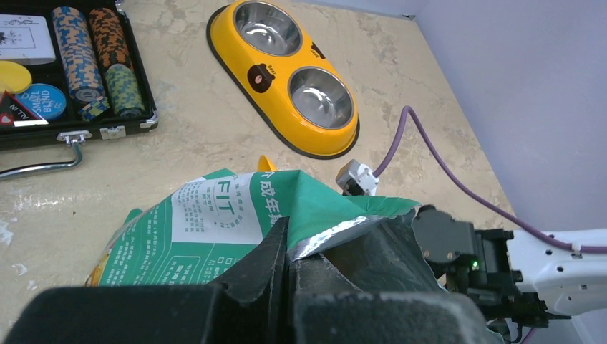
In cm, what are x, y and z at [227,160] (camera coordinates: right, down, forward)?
(-12.9, -2.2, 49.3)

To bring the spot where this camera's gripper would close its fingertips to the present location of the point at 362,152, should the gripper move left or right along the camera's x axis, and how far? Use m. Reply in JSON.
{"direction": "right", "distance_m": 0.118}

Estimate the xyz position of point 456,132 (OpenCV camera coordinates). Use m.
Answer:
(0.387, -0.111, 0.800)

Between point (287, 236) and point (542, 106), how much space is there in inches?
32.61

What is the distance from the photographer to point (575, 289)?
11.85 inches

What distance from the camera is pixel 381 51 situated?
79.5 centimetres

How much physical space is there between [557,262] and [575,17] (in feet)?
2.04

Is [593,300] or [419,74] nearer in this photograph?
[593,300]

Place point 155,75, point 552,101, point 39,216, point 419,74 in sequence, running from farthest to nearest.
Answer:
point 419,74
point 552,101
point 155,75
point 39,216

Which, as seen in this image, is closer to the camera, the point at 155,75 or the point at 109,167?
the point at 109,167

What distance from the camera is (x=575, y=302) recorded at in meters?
0.31

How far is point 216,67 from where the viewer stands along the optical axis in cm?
55.5

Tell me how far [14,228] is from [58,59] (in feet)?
0.76

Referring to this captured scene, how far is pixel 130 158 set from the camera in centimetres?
43.2

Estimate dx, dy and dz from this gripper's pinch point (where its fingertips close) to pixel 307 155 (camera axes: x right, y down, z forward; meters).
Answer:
(0.006, -0.059, 0.415)

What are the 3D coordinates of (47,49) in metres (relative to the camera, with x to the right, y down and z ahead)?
(-0.353, -0.169, 0.412)

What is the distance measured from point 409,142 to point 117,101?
56.9 cm

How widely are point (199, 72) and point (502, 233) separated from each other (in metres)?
0.51

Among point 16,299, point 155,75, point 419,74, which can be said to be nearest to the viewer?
point 16,299

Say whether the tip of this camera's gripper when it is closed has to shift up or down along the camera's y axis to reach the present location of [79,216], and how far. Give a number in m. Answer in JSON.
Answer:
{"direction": "down", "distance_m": 0.027}

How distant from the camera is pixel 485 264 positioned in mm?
322

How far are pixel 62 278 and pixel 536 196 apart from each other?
93.3 cm

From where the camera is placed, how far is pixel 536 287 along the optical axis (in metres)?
0.30

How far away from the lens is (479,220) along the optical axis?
702 millimetres

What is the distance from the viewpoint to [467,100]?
861 mm

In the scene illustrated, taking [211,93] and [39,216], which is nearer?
[39,216]

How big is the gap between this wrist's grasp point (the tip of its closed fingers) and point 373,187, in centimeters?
23.3
